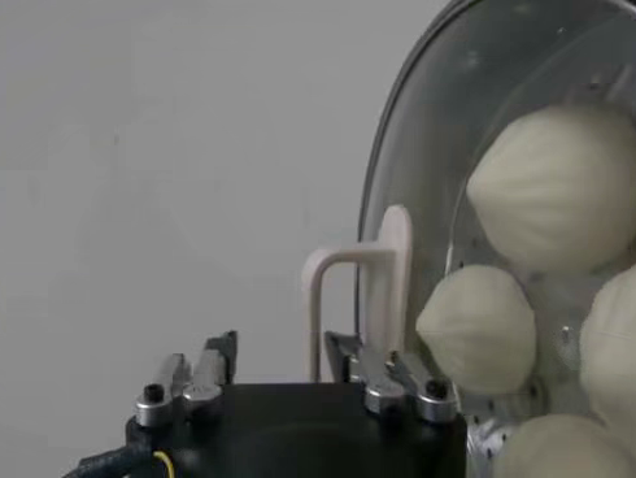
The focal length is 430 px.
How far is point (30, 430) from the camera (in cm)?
49.7
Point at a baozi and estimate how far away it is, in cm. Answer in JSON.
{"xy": [477, 324], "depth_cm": 23.9}
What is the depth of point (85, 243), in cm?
48.8
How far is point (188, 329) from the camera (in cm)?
49.3
